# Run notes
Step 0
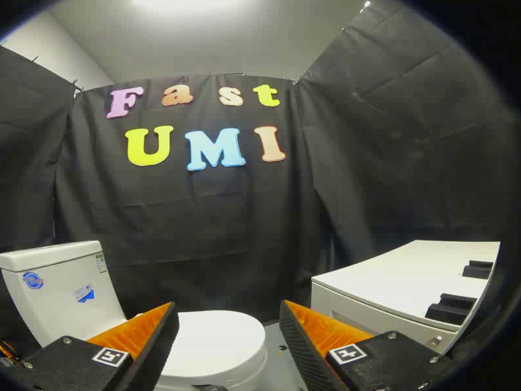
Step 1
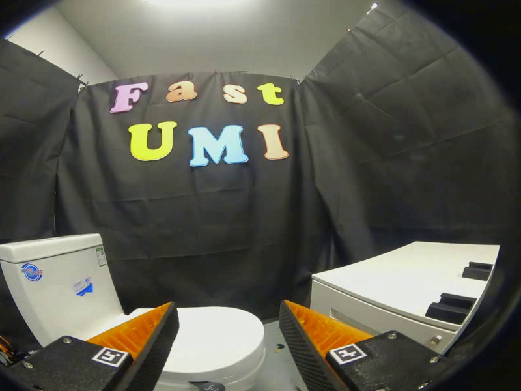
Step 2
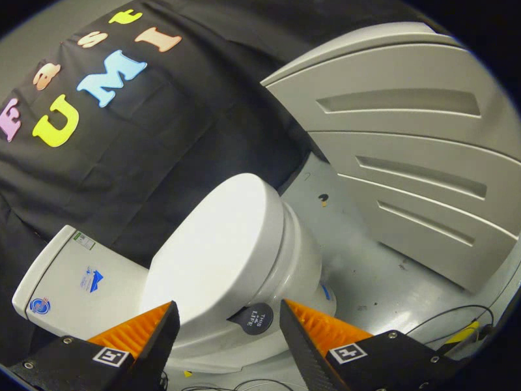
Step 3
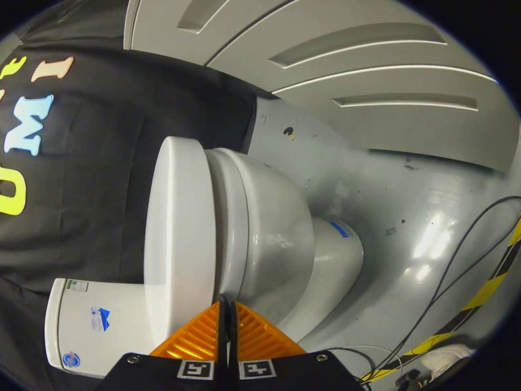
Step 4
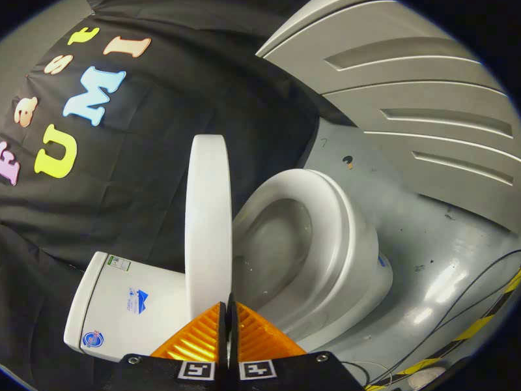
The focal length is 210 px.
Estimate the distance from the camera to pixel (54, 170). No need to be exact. 30 inches
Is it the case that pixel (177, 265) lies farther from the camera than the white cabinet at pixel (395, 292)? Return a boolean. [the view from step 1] true
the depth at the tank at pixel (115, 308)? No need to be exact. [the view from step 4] 12 inches
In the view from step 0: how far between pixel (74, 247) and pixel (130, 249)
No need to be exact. 26 inches
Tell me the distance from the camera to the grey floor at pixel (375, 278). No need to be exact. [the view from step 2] 18 inches
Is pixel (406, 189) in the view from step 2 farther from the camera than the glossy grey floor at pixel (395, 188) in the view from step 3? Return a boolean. false
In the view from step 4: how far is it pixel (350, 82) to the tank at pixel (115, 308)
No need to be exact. 24 inches
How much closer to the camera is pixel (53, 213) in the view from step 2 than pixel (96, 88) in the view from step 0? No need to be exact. 12 inches
